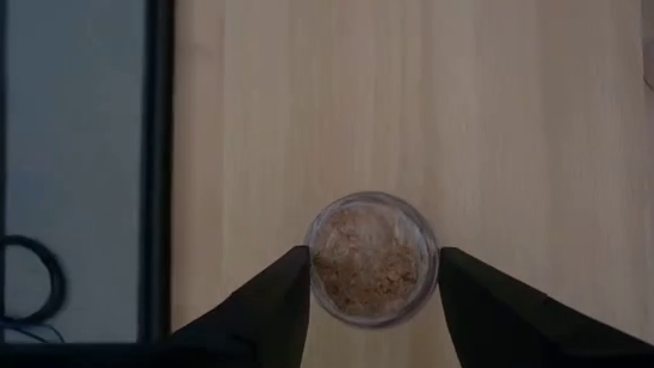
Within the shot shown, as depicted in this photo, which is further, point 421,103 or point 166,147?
point 166,147

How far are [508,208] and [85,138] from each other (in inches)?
14.16

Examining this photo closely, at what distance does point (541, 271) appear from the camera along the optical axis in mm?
169

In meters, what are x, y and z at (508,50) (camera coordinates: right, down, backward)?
(0.086, -0.063, -0.181)

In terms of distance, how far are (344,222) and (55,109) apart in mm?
371

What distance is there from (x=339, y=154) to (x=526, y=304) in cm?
12.4

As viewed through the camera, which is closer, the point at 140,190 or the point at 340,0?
the point at 340,0

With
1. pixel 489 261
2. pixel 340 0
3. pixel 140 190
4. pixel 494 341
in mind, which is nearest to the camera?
pixel 494 341

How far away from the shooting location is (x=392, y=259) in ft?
0.34

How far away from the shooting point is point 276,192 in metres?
0.18

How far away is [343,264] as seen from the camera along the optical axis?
0.11 meters

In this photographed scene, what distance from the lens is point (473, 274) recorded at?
0.277ft

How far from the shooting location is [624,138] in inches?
6.73

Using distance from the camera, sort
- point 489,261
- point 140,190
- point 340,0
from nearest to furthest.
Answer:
point 489,261, point 340,0, point 140,190

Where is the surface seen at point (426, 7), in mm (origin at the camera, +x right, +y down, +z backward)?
(48, -85, -187)

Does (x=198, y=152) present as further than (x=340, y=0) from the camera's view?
Yes

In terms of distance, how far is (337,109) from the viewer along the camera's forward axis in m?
0.18

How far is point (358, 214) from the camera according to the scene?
0.11 m

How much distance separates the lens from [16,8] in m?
0.38

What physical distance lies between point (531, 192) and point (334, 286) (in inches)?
4.58

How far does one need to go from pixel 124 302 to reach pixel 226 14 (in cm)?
26.7

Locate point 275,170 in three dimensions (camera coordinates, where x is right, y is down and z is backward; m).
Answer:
(-0.025, -0.006, -0.186)

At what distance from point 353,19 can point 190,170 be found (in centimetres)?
21.6
